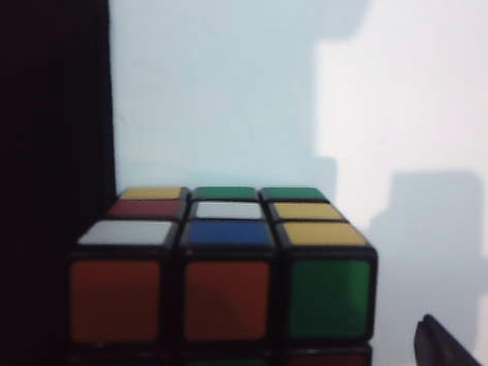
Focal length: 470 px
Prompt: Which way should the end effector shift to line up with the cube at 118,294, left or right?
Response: left

